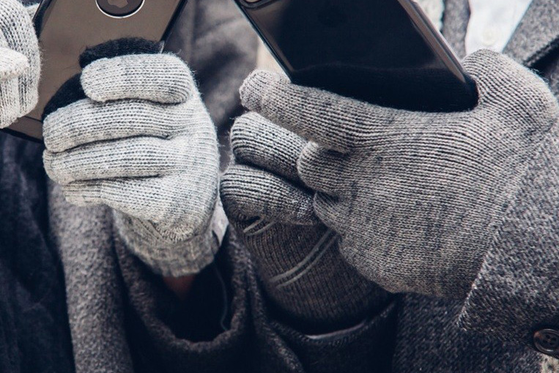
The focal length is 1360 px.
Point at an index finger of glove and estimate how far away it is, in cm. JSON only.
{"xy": [317, 112], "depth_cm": 66.8}
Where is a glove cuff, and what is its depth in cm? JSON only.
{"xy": [311, 277], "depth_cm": 74.8}
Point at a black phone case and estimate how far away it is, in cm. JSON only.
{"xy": [353, 28], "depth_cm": 67.0}
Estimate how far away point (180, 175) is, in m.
0.693
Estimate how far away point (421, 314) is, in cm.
77.1
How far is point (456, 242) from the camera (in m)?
0.651
